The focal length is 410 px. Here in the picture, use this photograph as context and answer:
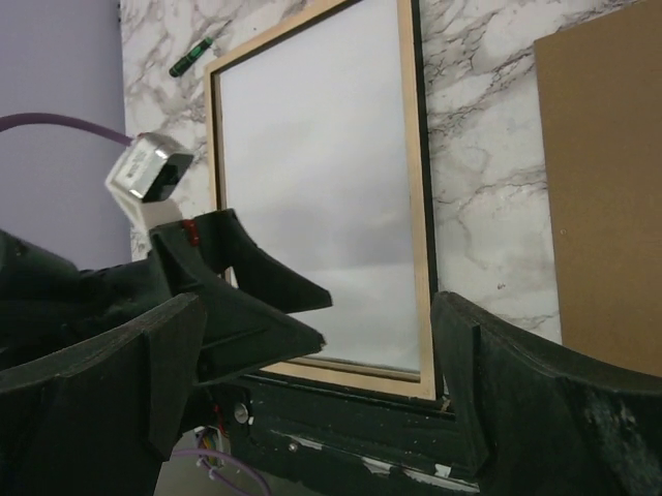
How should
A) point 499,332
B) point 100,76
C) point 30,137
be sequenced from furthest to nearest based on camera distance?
point 100,76
point 30,137
point 499,332

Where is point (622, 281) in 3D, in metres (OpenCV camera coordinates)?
(0.220, 0.024, 0.307)

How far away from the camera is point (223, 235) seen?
346 millimetres

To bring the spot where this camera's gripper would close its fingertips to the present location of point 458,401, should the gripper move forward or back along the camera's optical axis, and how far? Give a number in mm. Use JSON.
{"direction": "back", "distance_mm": 27}

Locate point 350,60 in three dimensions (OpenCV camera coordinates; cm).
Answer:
(1.9, -21.6, 45.9)

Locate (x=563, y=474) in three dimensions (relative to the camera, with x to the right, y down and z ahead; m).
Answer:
(0.039, 0.039, 0.069)

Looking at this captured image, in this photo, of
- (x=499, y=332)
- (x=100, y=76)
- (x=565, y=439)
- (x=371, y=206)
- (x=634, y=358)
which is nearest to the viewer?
(x=565, y=439)

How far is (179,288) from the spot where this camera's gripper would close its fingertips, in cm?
12.8

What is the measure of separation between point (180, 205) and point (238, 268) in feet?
1.249

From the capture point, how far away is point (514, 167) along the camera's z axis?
356 mm

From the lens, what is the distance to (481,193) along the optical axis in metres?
0.374

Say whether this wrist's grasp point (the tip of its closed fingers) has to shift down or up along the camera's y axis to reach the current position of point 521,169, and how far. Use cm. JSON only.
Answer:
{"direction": "up", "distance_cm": 9.0}

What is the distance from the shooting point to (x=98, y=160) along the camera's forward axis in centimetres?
80.2

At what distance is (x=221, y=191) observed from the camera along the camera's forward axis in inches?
23.75

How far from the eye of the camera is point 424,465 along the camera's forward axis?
417 millimetres

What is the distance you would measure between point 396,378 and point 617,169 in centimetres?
27.0

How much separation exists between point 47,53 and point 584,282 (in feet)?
3.064

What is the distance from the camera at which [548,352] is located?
88 mm

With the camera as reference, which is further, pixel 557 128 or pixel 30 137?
pixel 30 137

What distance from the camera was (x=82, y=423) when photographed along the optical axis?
0.077 meters

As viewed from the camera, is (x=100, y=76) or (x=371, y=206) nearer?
(x=371, y=206)

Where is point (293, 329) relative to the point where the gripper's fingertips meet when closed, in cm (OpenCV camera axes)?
(-2.0, 3.0, 10.8)

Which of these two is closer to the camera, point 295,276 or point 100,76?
point 295,276

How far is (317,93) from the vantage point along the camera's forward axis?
489 mm

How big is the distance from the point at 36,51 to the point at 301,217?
2.089 ft

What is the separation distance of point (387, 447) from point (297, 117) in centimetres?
40.5

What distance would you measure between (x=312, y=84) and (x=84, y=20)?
0.618 metres
